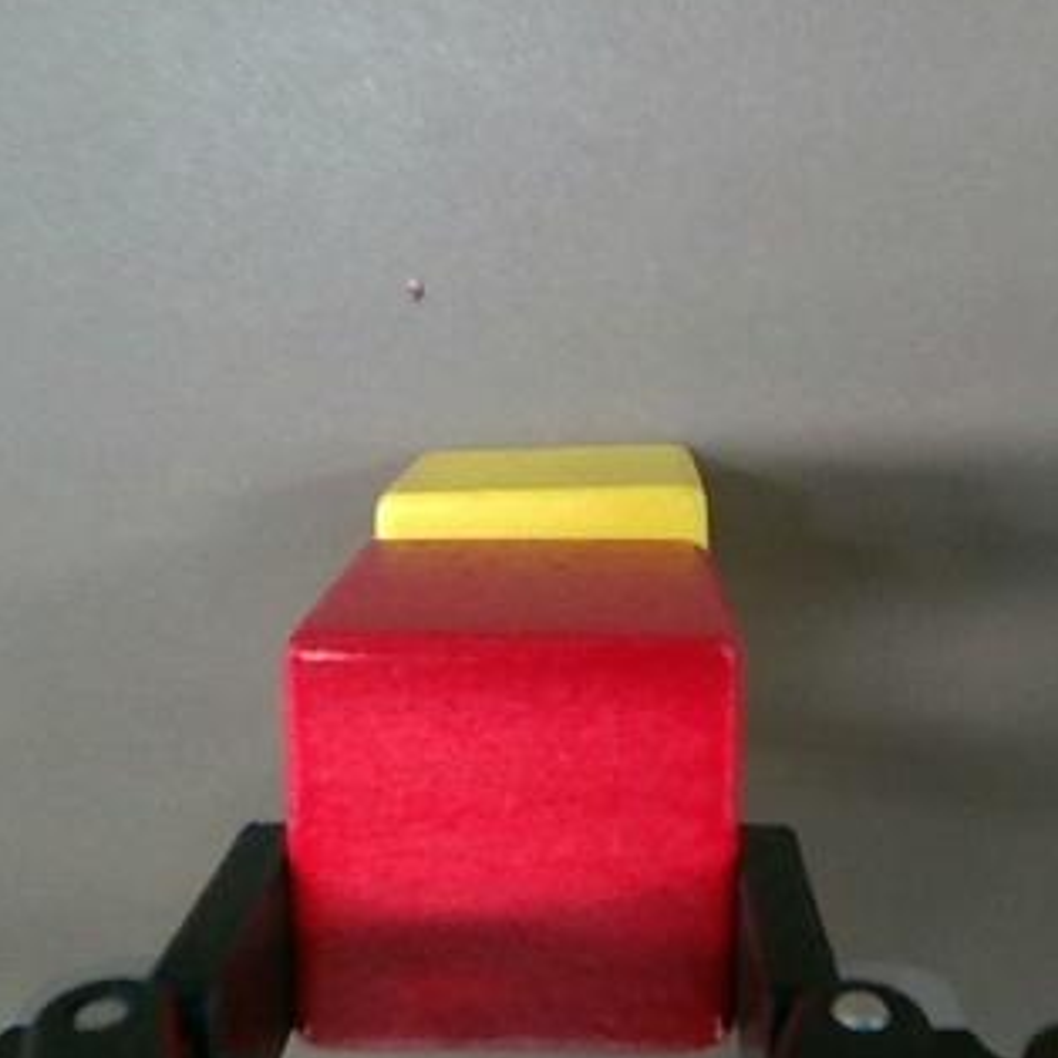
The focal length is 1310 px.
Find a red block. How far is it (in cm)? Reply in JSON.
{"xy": [513, 709], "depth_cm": 13.5}
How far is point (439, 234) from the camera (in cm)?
22.6
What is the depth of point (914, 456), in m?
0.23
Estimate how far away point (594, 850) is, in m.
0.14
